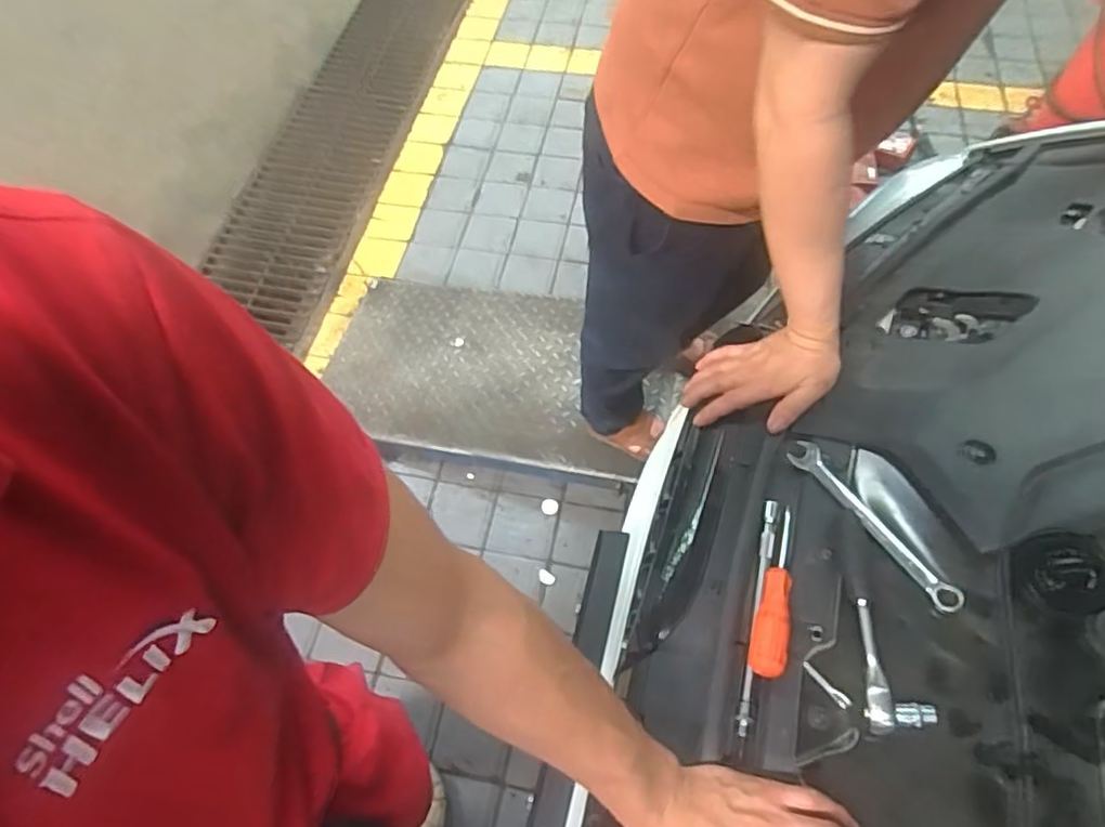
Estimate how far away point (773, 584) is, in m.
0.602
